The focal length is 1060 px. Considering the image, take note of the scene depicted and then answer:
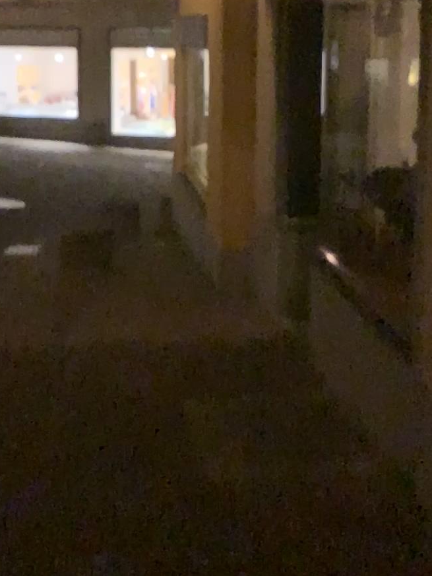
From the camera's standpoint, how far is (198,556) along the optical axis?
3701 millimetres

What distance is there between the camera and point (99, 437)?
480 cm

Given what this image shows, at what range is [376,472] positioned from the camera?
4.42m

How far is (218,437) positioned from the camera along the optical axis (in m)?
4.76
